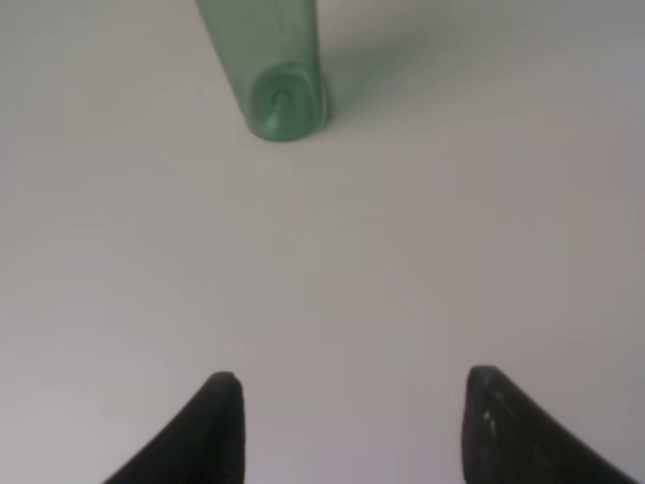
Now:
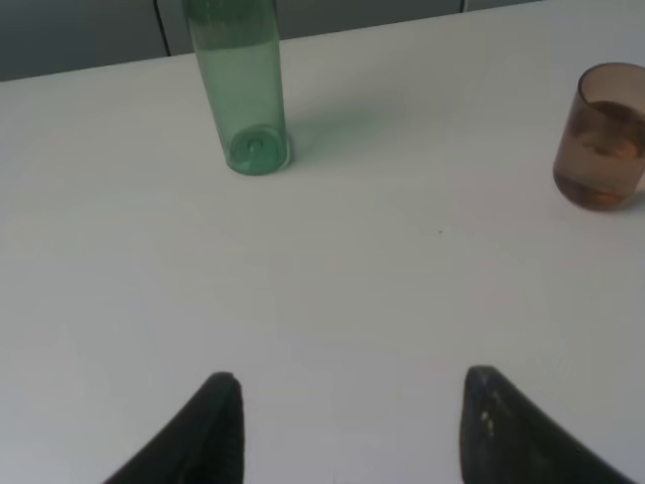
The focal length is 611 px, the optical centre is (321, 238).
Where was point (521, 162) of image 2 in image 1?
[644, 124]
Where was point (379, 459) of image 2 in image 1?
out of view
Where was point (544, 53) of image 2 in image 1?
out of view
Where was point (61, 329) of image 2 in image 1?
[93, 398]
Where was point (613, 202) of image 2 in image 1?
out of view
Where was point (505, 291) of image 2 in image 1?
[627, 328]
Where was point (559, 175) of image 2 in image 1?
out of view
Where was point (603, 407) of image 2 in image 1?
out of view
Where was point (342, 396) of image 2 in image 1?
out of view
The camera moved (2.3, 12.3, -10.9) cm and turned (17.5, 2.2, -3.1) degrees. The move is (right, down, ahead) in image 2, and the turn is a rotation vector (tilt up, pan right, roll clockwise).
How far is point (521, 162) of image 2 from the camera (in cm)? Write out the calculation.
Same point in image 1: (644, 124)
Lens distortion: small
Without the rotation = (644, 124) rotated by (-17.5, -2.2, 3.1) degrees = (613, 329)
Disparity in y = 329 - 162 = 167 px
Pixels from centre = 329 - 238 = 91 px
Depth = (focal length * move down - pixels from centre * move ahead) / disparity = (611 * 12.3 - 91 * (-10.9)) / 167 = (7515.3 - (-991.9)) / 167 = 8507.2 / 167 = 50.9 cm
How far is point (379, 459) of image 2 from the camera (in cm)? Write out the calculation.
Same point in image 1: out of view, so can't triangulate
Estimated depth ≈ 35.1 cm
